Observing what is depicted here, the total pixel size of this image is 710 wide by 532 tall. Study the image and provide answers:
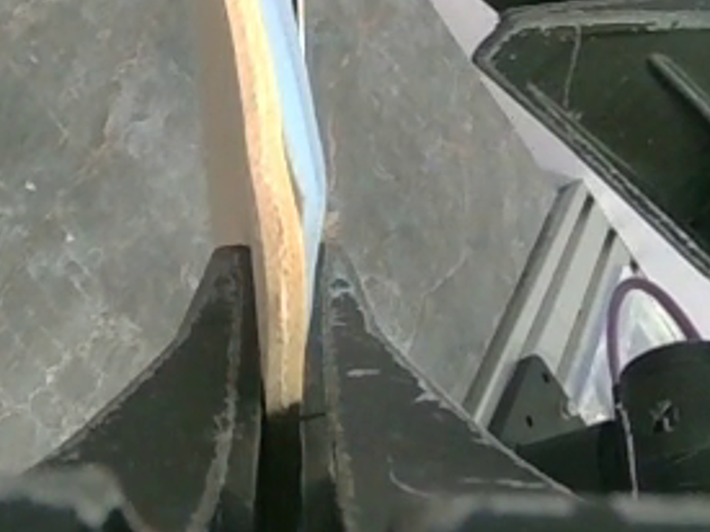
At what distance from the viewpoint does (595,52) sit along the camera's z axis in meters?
0.214

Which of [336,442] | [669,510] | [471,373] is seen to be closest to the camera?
[669,510]

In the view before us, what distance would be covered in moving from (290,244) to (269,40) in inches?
0.89

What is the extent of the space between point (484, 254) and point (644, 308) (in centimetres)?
19.4

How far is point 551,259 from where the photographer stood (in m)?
0.724

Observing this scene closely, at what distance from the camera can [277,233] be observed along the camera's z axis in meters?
0.117

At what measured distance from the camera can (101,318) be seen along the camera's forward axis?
0.411m

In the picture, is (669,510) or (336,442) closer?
(669,510)

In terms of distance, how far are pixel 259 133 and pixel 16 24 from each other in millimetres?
342

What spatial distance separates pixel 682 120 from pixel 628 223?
60.1 cm

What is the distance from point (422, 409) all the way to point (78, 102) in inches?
14.71

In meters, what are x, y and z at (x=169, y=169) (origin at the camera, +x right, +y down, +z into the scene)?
(-0.079, -0.041, 0.467)

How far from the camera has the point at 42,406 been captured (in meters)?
0.377

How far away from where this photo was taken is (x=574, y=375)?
68.6 cm

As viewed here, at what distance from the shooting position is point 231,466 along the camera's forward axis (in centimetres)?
8.3

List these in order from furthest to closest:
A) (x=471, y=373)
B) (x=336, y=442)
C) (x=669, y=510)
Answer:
(x=471, y=373) → (x=336, y=442) → (x=669, y=510)

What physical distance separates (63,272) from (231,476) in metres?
0.337

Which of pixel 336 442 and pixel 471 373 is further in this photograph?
pixel 471 373

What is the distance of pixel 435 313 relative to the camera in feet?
1.940

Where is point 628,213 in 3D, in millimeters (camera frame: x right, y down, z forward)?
(196, -40, 813)

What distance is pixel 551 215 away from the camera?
2.522 feet

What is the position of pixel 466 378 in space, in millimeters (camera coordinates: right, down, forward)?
(56, 56, 590)
